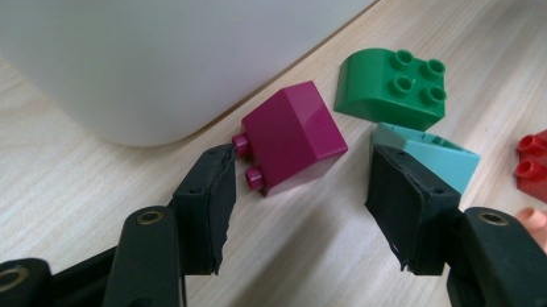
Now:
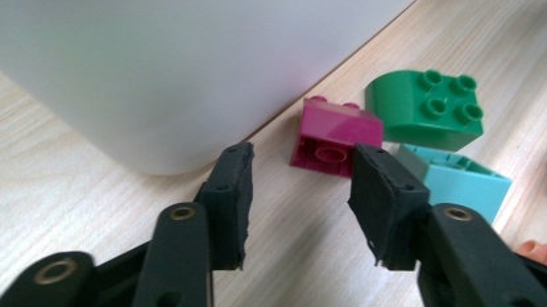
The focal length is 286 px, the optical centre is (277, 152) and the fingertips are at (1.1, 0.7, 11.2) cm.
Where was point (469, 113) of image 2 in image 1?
[434, 95]
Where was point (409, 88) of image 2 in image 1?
[380, 66]
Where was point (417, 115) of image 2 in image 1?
[384, 91]
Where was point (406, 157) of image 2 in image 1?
[385, 133]
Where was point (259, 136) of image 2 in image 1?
[238, 114]
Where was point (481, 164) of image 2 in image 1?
[453, 142]
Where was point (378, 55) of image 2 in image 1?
[359, 37]
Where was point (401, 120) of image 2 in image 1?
[369, 94]
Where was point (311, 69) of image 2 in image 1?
[287, 50]
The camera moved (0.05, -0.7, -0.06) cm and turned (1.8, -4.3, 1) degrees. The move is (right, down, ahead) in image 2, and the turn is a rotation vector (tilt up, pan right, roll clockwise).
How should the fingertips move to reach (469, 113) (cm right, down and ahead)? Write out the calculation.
Same point in image 1: (434, 95)
Lens distortion: small, but the point shifts too little to triangulate reliably
Estimated depth ≈ 13.2 cm
Right of the camera = (x - centre x) × depth / focal length = (469 - 277) × 13.2 / 286 = 8.9 cm
Down from the camera = (y - centre y) × depth / focal length = (113 - 152) × 13.2 / 286 = -1.8 cm
Offset = (right, down, depth) - fingertips = (8.9, -1.8, 13.2) - (1.1, 0.7, 11.2) = (7.8, -2.5, 2.0) cm
Between the fingers? no
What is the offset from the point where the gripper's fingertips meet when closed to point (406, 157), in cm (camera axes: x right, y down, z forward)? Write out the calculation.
Same point in image 1: (385, 133)
Lens distortion: small
Corrected for the turn = (385, 133) rotated by (-1.8, 4.3, -1) degrees = (410, 139)
Parallax in y = 139 - 157 = -18 px
Pixels from centre = 139 - 152 = -13 px
Depth = (focal length × move down - pixels from centre × move ahead) / parallax = (286 × (-0.7) - (-13) × (-0.06)) / (-18) = (-200.2 - 0.78) / (-18) = -200.98 / (-18) = 11.2 cm
Right of the camera = (x - centre x) × depth / focal length = (406 - 277) × 11.2 / 286 = 5.1 cm
Down from the camera = (y - centre y) × depth / focal length = (157 - 152) × 11.2 / 286 = 0.2 cm
Offset = (right, down, depth) - fingertips = (5.1, 0.2, 11.2) - (1.1, 0.7, 11.2) = (4.0, -0.5, 0.0) cm
Between the fingers? maybe
